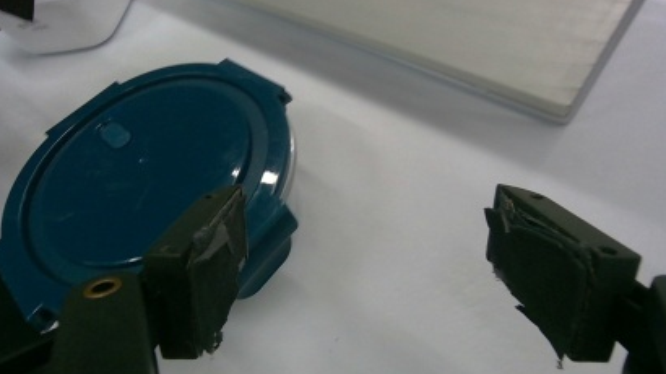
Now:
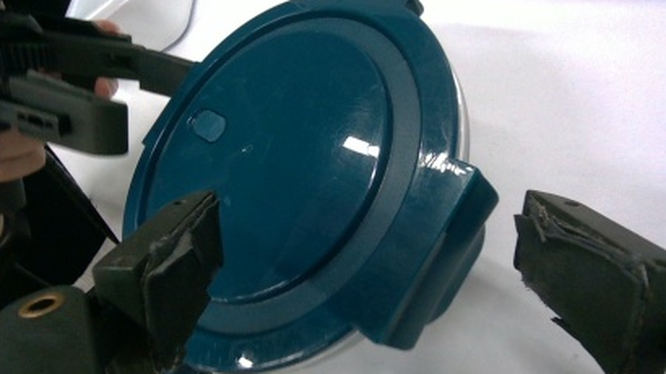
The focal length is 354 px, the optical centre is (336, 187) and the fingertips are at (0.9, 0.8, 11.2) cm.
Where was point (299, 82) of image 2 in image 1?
[196, 124]
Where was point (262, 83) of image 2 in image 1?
[168, 117]
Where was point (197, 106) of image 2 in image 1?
[108, 117]
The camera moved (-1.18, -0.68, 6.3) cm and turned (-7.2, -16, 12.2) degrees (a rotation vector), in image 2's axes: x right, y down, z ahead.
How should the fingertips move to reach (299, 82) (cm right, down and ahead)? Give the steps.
Same point in image 1: (196, 124)
Lens distortion: small
With the camera's turn undone = (196, 124) rotated by (7.2, 16, -12.2) degrees = (285, 103)
Disparity in y = 103 - 82 = 21 px
Pixels from centre = 103 - 187 = -84 px
Depth = (focal length * move down - pixels from centre * move ahead) / disparity = (354 * (-0.68) - (-84) * 6.3) / 21 = (-240.72 - (-529.2)) / 21 = 288.48 / 21 = 13.7 cm
Right of the camera = (x - centre x) * depth / focal length = (299 - 336) * 13.7 / 354 = -1.4 cm
Down from the camera = (y - centre y) * depth / focal length = (82 - 187) * 13.7 / 354 = -4.1 cm
From the fingertips = (right, down, depth) - fingertips = (-1.4, -4.1, 13.7) - (0.9, 0.8, 11.2) = (-2.3, -4.9, 2.5) cm
If I closed now, would that point be between the fingertips? no
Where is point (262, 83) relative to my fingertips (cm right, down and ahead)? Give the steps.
Same point in image 1: (168, 117)
Lens distortion: small
With the camera's turn undone = (168, 117) rotated by (7.2, 16, -12.2) degrees = (260, 103)
Disparity in y = 103 - 83 = 20 px
Pixels from centre = 103 - 187 = -84 px
Depth = (focal length * move down - pixels from centre * move ahead) / disparity = (354 * (-0.68) - (-84) * 6.3) / 20 = (-240.72 - (-529.2)) / 20 = 288.48 / 20 = 14.4 cm
Right of the camera = (x - centre x) * depth / focal length = (262 - 336) * 14.4 / 354 = -3.0 cm
Down from the camera = (y - centre y) * depth / focal length = (83 - 187) * 14.4 / 354 = -4.2 cm
From the fingertips = (right, down, depth) - fingertips = (-3.0, -4.2, 14.4) - (0.9, 0.8, 11.2) = (-3.9, -5.0, 3.2) cm
If I closed now, would that point be between the fingertips? no
